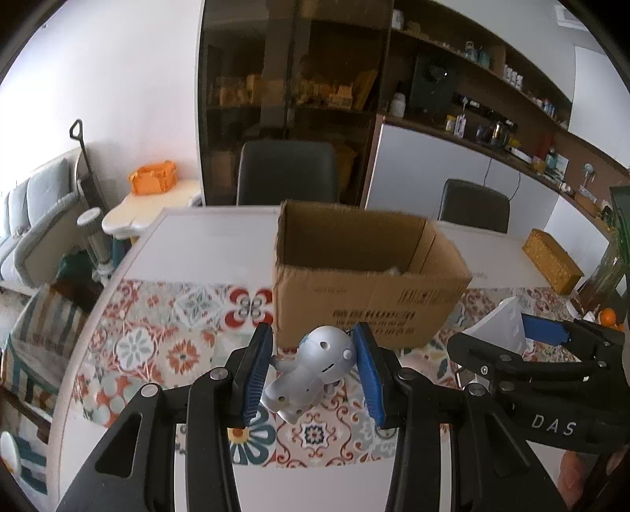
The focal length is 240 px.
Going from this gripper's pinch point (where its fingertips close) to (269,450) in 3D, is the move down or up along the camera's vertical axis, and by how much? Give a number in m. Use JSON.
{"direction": "down", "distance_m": 0.177}

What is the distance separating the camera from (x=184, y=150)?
1.28m

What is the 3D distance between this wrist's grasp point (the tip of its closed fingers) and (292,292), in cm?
12.0

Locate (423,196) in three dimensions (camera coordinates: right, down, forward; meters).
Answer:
(0.562, -0.359, 1.093)

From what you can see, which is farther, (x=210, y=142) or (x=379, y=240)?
(x=210, y=142)

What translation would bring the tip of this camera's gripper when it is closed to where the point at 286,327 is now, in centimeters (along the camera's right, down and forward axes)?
(-3.2, 3.9, 15.9)

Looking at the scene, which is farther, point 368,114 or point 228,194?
point 228,194

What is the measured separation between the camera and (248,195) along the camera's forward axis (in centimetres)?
88.1

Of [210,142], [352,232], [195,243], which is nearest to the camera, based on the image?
[352,232]

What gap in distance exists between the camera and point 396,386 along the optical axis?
6.9cm

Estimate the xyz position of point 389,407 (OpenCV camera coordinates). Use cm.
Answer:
(2.3, 4.1, 6.1)

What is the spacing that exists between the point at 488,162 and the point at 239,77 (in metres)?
1.32

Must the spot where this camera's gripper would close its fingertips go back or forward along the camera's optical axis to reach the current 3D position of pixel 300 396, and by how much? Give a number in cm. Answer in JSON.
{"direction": "back", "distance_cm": 2.9}

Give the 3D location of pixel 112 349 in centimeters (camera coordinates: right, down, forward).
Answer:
(-32.3, 13.2, 27.4)

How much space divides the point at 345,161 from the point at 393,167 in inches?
10.70

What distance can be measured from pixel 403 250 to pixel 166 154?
5.249 feet

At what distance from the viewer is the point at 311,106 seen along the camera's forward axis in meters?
0.94

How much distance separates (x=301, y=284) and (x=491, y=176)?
4.425ft

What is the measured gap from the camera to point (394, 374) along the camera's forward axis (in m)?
0.07

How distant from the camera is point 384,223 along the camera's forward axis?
14.14 inches

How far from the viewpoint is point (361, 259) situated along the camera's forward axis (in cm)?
40.3

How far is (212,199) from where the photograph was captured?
4.005 feet

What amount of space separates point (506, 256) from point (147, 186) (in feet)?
5.97

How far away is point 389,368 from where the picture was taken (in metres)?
0.08

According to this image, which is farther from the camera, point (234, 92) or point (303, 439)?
point (234, 92)

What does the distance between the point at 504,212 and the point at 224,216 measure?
994mm

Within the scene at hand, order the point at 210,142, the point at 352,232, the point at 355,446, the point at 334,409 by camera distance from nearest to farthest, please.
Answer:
the point at 355,446, the point at 334,409, the point at 352,232, the point at 210,142
